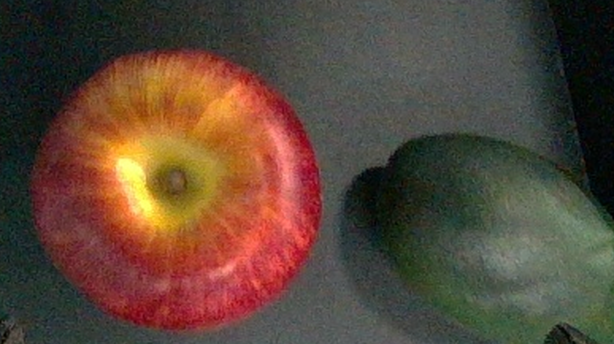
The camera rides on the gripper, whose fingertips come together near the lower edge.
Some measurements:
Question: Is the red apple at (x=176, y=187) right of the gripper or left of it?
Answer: left

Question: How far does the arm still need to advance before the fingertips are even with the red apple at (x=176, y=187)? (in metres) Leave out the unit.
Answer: 0.062

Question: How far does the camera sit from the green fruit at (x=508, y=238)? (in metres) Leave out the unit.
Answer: 0.179

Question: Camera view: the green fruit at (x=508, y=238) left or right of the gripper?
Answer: right

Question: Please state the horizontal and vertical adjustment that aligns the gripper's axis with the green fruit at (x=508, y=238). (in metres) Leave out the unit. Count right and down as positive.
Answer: 0.071, 0.029

